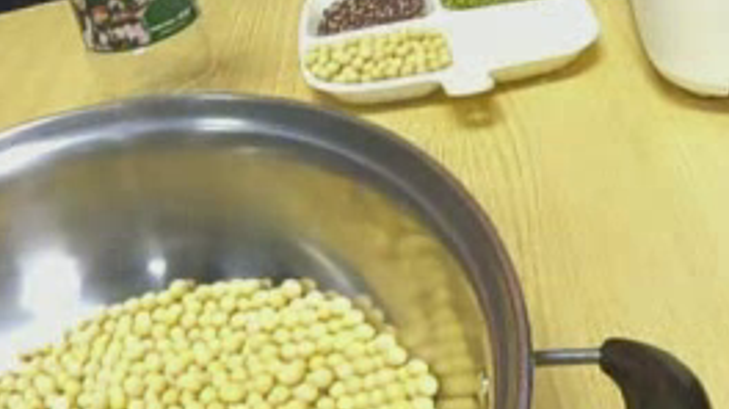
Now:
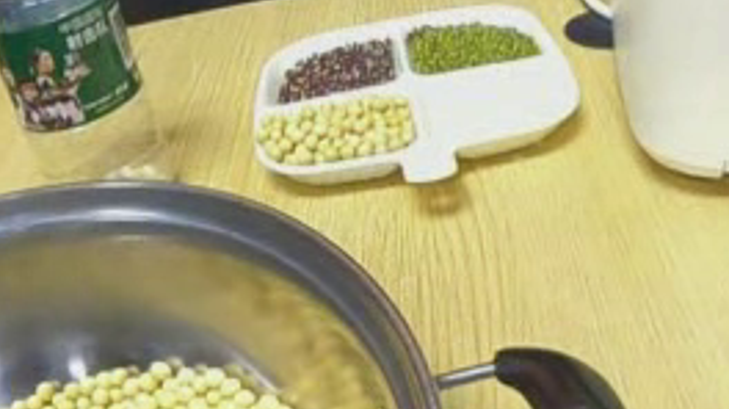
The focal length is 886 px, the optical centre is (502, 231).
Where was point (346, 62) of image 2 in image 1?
[380, 1]
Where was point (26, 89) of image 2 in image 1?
[96, 13]
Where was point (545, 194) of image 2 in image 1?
[570, 111]
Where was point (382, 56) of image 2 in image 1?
out of view
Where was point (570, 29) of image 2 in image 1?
out of view
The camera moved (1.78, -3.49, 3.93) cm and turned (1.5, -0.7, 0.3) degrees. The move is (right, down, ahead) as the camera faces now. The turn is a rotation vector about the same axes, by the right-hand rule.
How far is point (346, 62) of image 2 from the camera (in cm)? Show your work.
Match in image 1: (380, 1)
Lens distortion: too large to triangulate
Depth ≈ 46.6 cm
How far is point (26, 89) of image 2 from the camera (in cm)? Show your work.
Match in image 1: (96, 13)
Lens distortion: too large to triangulate
Depth ≈ 32.7 cm
